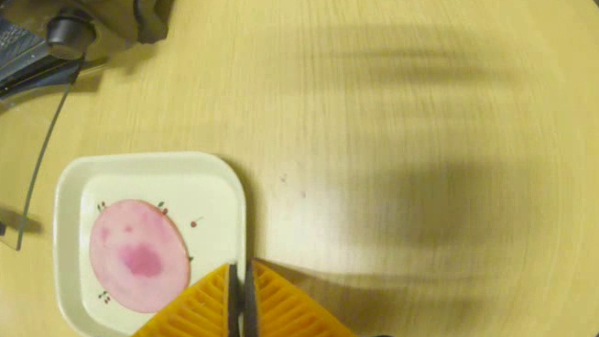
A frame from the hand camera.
Work out how far point (356, 68) is from the camera's viewpoint. Use millimeters. Return JSON. -> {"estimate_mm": 170}
Estimate depth: point (14, 304). Use millimeters. Return JSON. -> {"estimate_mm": 189}
In this photo, does point (25, 152) lie less than 460 millimeters from the point the shot was taken from? Return JSON. -> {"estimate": true}
From the camera's point of view, how much farther is point (217, 102) than point (433, 114)? Use millimeters. Return JSON. -> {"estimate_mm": 30}
Can you measure point (217, 102) to point (109, 304)? Use millimeters. Return JSON. -> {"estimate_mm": 184}
Depth reading at point (109, 304)? Use millimeters. Return JSON. -> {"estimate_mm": 159}
From this vantage point, how far off is point (132, 146)? Use millimeters. Return JSON. -> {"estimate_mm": 192}
